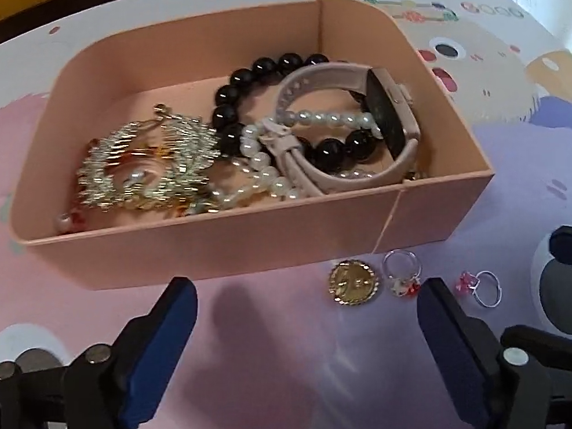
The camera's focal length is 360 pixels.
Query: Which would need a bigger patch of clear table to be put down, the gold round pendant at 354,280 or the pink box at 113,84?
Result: The pink box.
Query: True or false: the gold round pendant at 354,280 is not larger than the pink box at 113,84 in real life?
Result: True.
